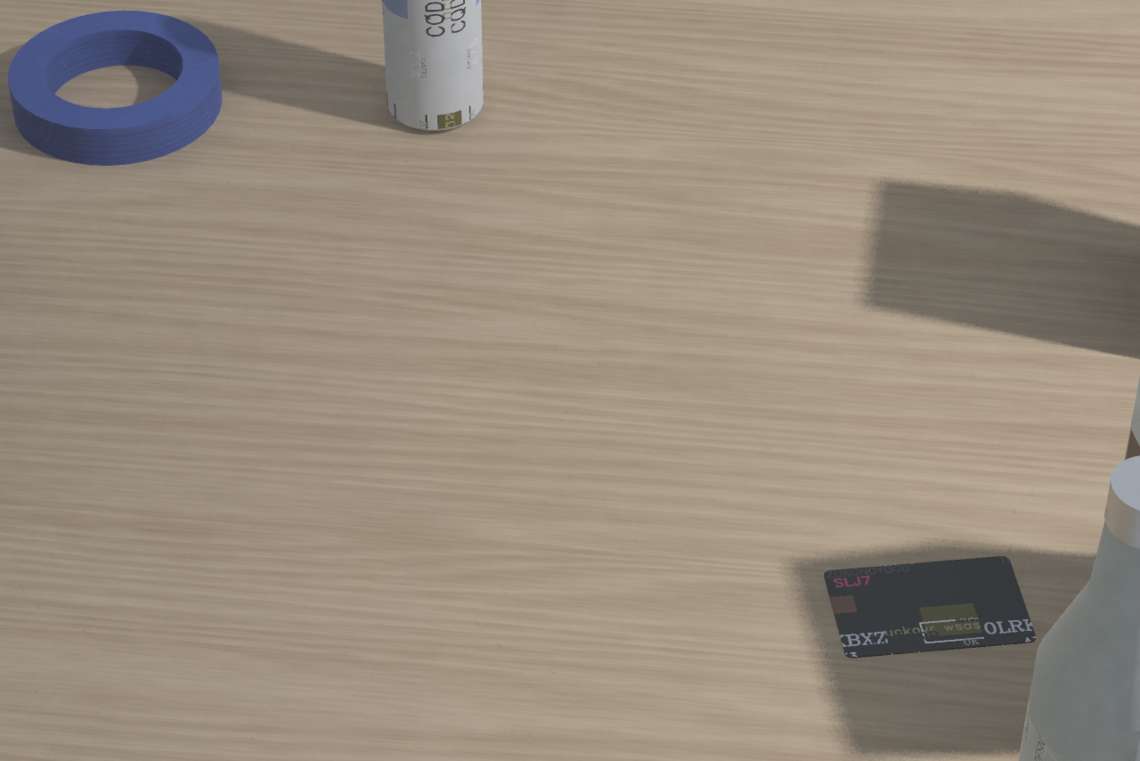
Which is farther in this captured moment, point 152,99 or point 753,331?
point 152,99

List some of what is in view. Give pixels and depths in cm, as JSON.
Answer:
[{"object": "card", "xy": [928, 607], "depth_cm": 120.6}]

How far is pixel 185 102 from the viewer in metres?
1.458

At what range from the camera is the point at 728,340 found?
1.346 metres

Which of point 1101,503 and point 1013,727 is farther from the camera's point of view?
point 1101,503

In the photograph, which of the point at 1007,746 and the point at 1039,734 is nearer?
the point at 1039,734

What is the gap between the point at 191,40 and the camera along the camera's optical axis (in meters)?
1.503

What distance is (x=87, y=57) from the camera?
1.517m

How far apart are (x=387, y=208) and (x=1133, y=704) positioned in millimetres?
588

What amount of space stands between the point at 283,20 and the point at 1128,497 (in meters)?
0.771

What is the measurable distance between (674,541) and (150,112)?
409 millimetres

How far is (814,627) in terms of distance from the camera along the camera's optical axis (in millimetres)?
1197

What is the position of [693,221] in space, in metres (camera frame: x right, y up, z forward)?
(0.065, 0.084, 1.420)

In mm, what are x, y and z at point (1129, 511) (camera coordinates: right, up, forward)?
(191, -45, 923)

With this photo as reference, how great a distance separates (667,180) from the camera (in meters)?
1.447

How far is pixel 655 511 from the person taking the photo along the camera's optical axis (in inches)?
49.32

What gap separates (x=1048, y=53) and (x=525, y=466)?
455mm

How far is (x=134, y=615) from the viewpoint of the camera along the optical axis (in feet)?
3.942
